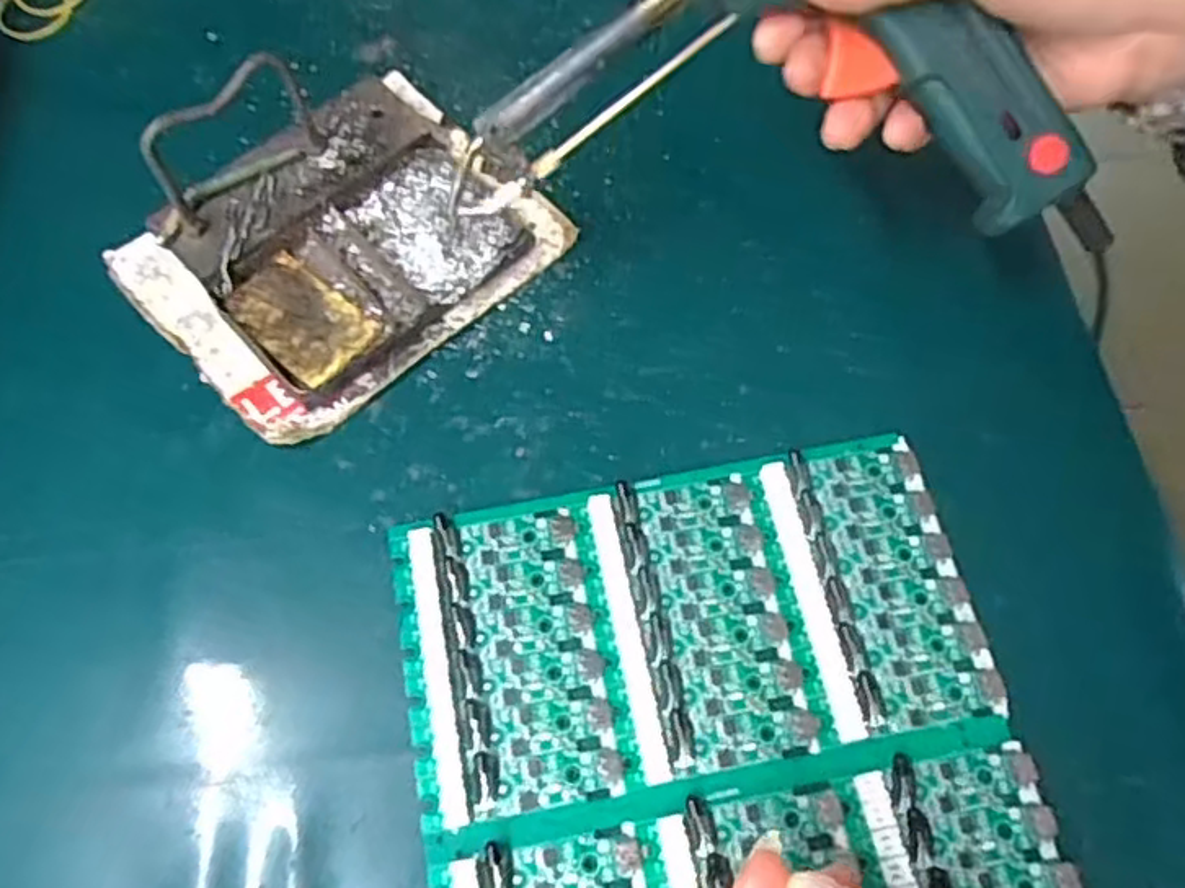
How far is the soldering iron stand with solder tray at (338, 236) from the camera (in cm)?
34.5
